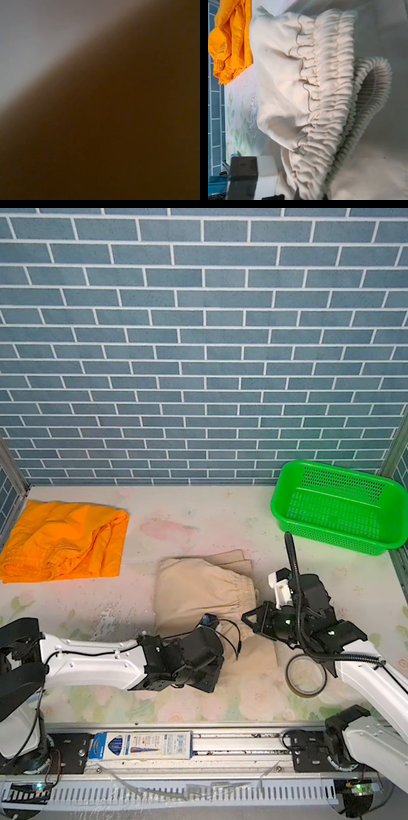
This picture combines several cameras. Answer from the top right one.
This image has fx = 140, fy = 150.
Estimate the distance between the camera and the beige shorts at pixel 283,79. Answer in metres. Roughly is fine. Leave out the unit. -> 0.13
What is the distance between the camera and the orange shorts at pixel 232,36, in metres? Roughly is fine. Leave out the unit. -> 0.44
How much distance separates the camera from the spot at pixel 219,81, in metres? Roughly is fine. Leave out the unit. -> 0.64
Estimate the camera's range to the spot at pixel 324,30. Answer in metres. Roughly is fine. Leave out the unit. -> 0.10
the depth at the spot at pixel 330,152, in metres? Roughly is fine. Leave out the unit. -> 0.08
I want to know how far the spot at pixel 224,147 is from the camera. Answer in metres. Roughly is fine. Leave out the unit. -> 0.70
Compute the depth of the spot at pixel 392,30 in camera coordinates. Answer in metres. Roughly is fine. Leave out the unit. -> 0.15
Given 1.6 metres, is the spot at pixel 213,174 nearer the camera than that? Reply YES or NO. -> YES
